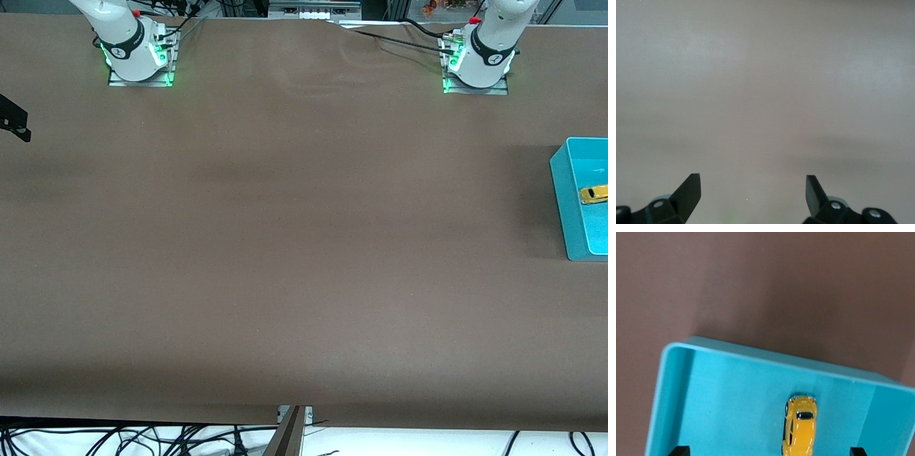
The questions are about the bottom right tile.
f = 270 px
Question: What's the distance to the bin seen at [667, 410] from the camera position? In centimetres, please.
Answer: It's roughly 34.0 centimetres from the lens.

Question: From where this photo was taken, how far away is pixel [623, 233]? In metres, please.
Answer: About 0.342 metres.

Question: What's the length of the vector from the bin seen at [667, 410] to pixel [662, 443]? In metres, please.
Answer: Roughly 0.046 metres.

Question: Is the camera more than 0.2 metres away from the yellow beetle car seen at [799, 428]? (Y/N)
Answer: Y

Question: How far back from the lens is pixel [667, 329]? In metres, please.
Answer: Depth: 0.370 metres.

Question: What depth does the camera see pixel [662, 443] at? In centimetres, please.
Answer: Somewhere near 34.8 centimetres.

